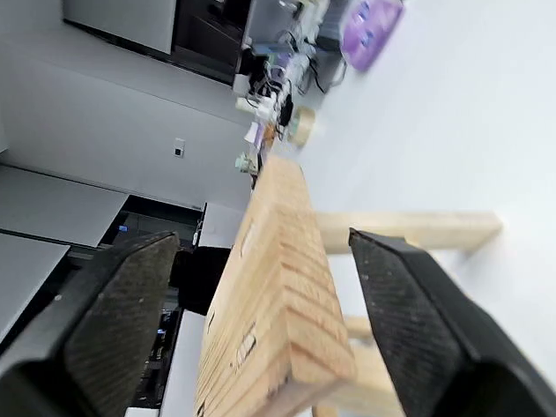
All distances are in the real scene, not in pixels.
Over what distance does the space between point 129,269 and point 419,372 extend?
0.248ft

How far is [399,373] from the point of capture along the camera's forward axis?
0.068 metres

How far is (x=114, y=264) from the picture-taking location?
0.067m

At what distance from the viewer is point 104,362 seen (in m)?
0.058

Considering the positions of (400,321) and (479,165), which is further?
(479,165)

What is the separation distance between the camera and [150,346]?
0.259 ft

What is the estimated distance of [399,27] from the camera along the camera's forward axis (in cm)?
49.4

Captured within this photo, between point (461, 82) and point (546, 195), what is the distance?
180 mm

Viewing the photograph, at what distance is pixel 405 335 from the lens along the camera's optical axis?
66 millimetres

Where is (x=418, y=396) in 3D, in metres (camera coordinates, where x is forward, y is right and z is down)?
(0.060, 0.032, 0.043)

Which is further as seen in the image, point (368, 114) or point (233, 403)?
point (368, 114)

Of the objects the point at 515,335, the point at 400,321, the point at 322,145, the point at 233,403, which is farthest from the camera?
the point at 322,145

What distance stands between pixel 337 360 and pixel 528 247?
0.779 ft

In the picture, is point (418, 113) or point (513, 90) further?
point (418, 113)

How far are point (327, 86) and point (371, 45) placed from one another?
27.4cm

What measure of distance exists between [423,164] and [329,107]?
0.427m

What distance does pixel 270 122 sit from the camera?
4.192ft

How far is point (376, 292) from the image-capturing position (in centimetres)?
8.3

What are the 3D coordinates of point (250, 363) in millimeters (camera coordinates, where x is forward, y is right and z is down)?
(104, -11, 63)

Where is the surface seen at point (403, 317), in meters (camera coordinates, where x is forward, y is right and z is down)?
(0.068, 0.032, 0.028)

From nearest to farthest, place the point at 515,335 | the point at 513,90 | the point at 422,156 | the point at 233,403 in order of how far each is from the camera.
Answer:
the point at 233,403, the point at 515,335, the point at 513,90, the point at 422,156

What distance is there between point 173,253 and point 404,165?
14.81 inches

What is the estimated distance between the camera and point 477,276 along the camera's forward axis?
10.06 inches
